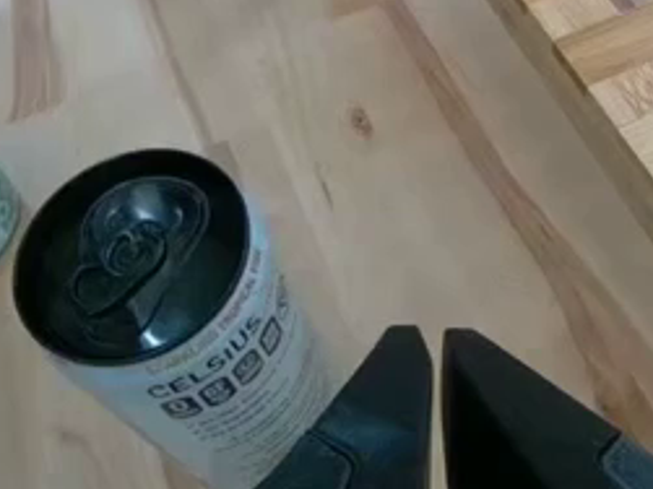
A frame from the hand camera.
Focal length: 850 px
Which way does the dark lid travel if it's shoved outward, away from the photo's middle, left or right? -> Left
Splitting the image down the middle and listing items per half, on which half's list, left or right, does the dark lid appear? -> Left
